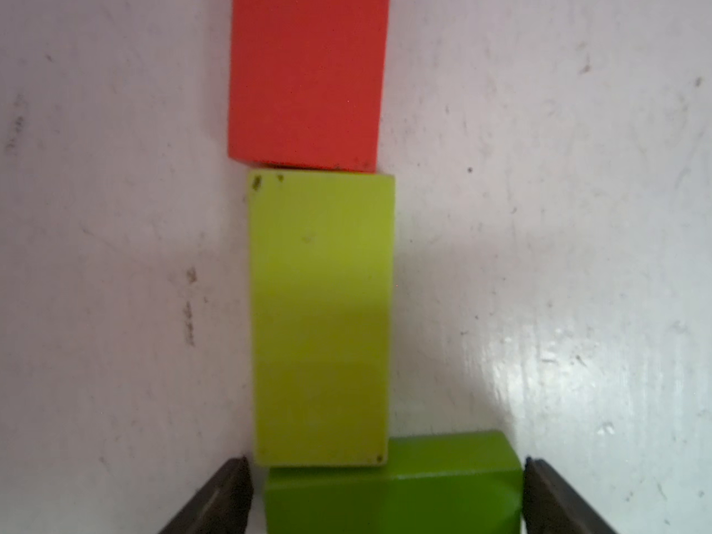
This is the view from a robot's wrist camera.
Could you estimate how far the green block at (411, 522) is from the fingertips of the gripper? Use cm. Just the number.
1.3
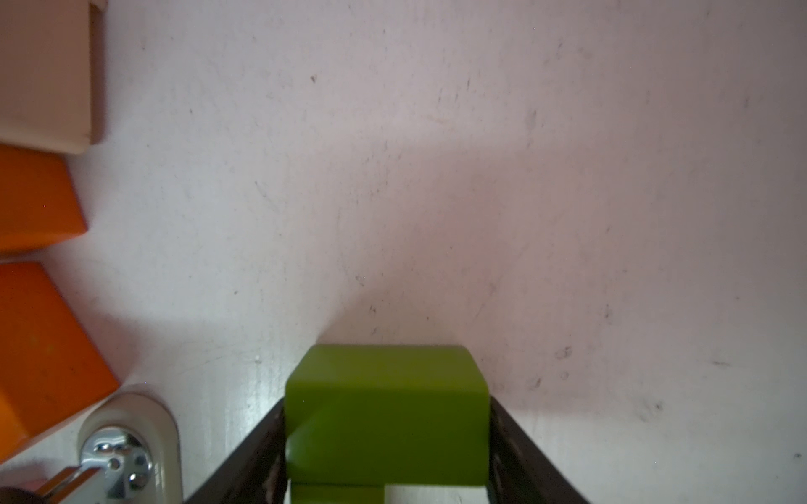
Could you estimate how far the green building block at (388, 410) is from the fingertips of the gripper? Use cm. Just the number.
1.6
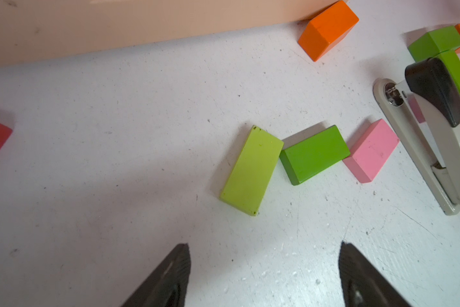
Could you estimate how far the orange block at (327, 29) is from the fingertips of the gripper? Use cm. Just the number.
19.7
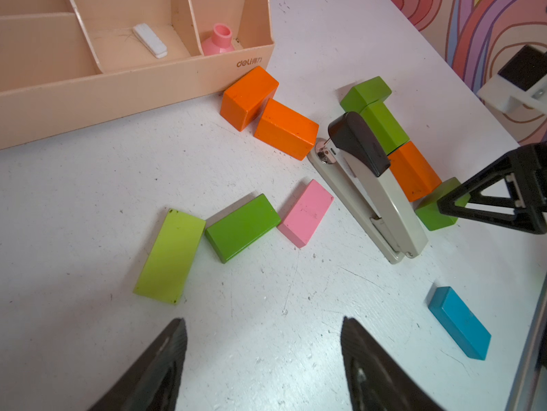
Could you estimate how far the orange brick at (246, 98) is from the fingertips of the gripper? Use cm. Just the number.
19.2
